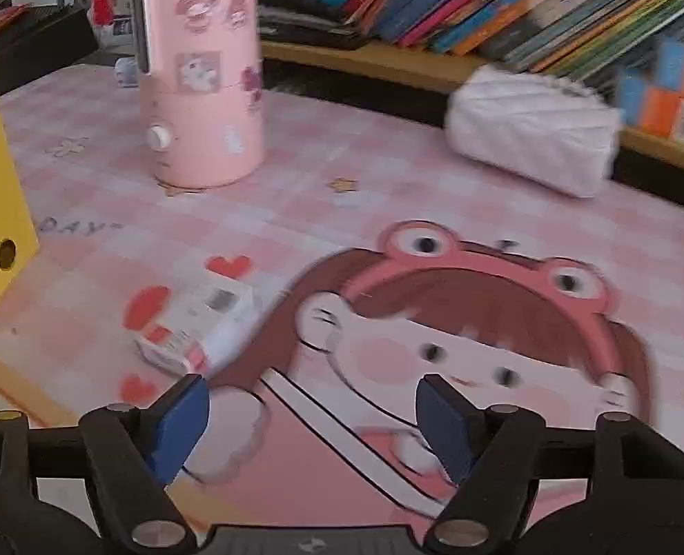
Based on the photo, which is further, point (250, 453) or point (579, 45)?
point (579, 45)

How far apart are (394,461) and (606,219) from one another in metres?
0.245

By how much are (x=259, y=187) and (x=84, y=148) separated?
0.172 m

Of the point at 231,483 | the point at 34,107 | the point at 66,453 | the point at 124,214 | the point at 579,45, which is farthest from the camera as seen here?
the point at 34,107

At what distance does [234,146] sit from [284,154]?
0.056 meters

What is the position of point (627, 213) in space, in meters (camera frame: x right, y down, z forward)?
(0.212, -0.046, 0.338)

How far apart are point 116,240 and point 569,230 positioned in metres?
0.287

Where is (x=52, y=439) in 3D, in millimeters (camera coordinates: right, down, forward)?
(-51, 29, 78)

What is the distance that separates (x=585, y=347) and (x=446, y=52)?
35.0cm

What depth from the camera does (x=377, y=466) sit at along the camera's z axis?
0.621 ft

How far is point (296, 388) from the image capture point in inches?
8.53

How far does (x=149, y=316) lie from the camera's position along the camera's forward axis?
9.60 inches

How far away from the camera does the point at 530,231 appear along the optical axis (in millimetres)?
313

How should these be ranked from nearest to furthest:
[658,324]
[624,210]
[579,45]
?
[658,324] → [624,210] → [579,45]

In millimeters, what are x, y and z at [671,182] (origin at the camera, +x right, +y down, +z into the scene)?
(282, -78, 369)

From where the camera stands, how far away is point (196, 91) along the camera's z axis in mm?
291

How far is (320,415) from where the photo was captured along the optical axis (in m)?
0.206

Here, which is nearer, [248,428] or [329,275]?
[248,428]

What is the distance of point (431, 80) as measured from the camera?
0.432 meters

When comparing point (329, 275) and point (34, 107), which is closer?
point (329, 275)

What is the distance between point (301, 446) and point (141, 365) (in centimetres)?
8.3

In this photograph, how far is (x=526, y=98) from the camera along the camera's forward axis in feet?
1.121

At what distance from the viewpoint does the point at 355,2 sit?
47.4 cm
